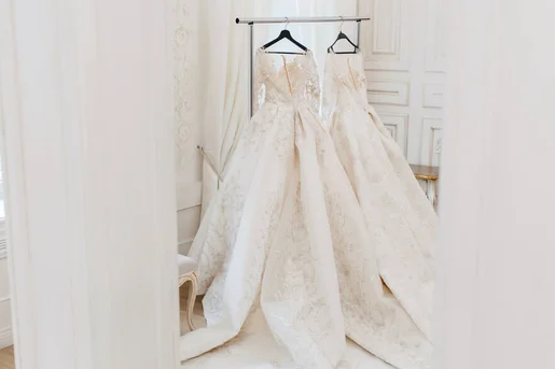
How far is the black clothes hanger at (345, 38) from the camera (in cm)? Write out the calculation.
Endpoints: (356, 20), (356, 53)
Real span ≈ 17.6 cm
Span in the image = 53 − 20 = 33 px
Focal length ≈ 720 px
Distance from the camera = focal length × real span / span in the image = 720 × 17.6 / 33 = 384.0 cm
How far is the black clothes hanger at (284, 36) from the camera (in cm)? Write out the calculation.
Endpoints: (289, 22), (262, 50)
Real span ≈ 19.0 cm
Span in the image = √((289 − 262)² + (50 − 22)²) = 39 px
Distance from the camera = focal length × real span / span in the image = 720 × 19.0 / 39 = 350.8 cm
